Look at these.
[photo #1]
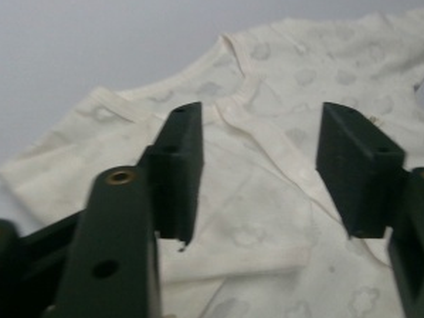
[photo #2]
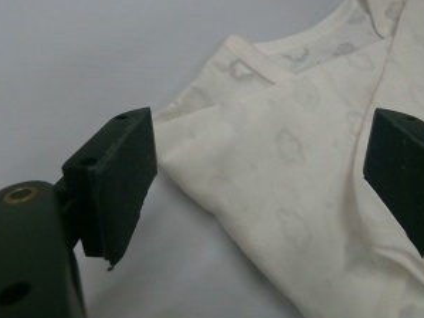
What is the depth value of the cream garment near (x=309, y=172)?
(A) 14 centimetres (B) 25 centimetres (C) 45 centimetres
(A) 14 centimetres
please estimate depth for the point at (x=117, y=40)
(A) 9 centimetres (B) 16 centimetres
(B) 16 centimetres
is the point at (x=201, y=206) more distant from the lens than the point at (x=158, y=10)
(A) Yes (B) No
(B) No
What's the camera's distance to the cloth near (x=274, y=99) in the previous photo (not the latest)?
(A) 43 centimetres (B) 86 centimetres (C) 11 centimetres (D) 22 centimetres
(D) 22 centimetres
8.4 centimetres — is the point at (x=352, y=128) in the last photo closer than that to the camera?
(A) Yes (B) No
(B) No
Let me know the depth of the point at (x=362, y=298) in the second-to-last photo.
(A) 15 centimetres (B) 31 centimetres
(A) 15 centimetres
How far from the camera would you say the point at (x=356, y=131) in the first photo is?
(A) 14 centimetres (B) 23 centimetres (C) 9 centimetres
(C) 9 centimetres
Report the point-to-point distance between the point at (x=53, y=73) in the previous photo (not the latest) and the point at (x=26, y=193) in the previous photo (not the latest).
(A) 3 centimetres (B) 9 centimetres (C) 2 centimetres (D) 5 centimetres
(B) 9 centimetres
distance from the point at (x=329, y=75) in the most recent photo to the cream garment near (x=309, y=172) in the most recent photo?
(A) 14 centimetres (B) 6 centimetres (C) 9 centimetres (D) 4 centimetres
(B) 6 centimetres
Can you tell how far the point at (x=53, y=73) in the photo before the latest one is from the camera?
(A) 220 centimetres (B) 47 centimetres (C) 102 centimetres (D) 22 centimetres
(D) 22 centimetres
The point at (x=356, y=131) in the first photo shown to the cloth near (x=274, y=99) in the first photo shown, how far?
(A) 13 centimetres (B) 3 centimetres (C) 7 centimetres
(A) 13 centimetres
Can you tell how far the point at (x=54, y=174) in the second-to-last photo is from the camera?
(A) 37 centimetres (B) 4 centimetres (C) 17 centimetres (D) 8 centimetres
(C) 17 centimetres
